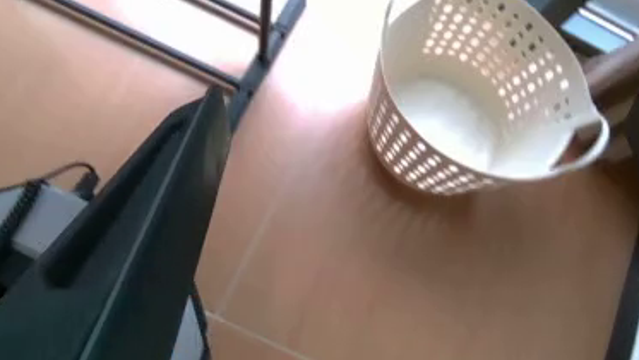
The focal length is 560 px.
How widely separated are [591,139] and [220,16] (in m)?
0.85

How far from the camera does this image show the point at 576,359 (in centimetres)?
120.0

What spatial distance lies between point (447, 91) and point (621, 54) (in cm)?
39.4

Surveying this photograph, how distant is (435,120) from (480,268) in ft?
1.15

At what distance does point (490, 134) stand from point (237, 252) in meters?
0.64

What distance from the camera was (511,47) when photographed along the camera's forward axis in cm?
114.4

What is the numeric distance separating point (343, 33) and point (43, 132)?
679mm

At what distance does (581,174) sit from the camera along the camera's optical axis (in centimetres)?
132.0

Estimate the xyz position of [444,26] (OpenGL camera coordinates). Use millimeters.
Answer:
(271, 331, -1146)

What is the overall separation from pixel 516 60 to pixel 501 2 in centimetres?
15.8

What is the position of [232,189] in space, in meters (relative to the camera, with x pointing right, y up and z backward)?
(-0.177, -0.018, -1.184)

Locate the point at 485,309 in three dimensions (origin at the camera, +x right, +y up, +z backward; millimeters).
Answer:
(369, -286, -1200)

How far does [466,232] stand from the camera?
4.059ft

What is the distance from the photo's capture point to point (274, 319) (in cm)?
113.8

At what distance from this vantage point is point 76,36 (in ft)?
4.03

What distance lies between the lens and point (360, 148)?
49.18 inches

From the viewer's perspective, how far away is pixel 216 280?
114.0 cm

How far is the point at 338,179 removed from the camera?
122.5 cm
